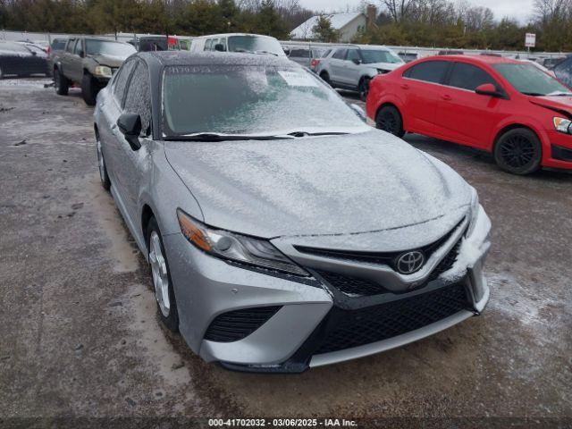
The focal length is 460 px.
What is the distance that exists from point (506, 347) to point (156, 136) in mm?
2386

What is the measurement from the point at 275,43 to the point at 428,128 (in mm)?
6782

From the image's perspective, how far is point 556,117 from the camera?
561cm

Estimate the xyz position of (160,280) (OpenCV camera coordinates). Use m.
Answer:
(-0.71, 0.37, 2.61)

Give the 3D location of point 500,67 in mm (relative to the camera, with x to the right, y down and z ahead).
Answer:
(2996, -2058, 6484)

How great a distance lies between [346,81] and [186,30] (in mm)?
25792

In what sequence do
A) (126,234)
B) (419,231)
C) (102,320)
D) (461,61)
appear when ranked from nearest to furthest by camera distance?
(419,231) → (102,320) → (126,234) → (461,61)

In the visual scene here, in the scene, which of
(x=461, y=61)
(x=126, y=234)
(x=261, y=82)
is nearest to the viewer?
(x=261, y=82)

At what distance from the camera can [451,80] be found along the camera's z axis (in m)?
6.83

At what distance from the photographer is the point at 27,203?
465 centimetres

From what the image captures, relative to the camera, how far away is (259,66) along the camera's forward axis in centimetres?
350

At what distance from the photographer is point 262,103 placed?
10.5ft

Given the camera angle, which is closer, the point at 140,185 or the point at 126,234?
the point at 140,185

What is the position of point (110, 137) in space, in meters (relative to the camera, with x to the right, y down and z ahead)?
(-1.47, -0.65, 3.88)

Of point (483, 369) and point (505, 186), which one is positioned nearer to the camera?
point (483, 369)

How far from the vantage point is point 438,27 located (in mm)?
46844

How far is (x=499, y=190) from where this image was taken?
5.47 meters

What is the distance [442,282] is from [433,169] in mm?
882

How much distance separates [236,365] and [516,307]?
6.62 feet

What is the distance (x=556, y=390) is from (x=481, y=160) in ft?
17.0

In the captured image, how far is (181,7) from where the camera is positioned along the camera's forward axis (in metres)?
37.4

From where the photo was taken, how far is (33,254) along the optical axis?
3609 millimetres
